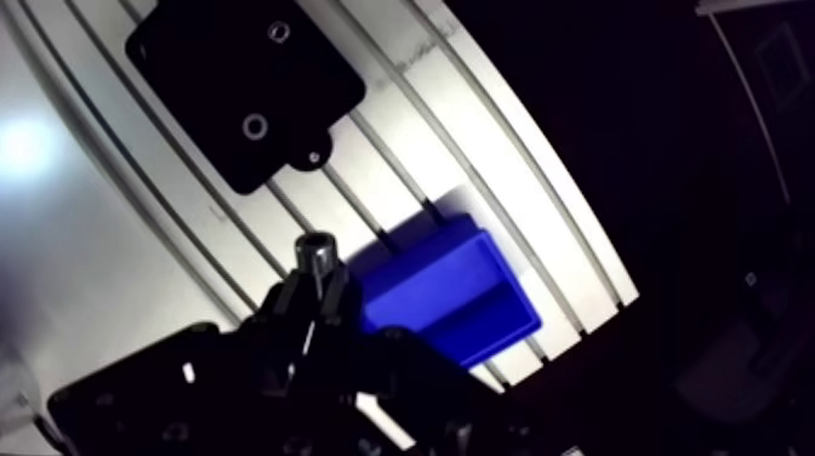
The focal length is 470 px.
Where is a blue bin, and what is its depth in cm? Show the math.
Location: (445, 291)
Opposite edges: (407, 251), (477, 363)
Apparent span = √((477 − 407)² + (363 − 251)²) = 132 px
True span ≈ 11.5 cm
Distance from the camera = focal length × true span / apparent span = 470 × 11.5 / 132 = 40.9 cm
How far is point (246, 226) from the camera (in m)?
0.431
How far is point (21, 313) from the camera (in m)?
0.440
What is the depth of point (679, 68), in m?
1.249
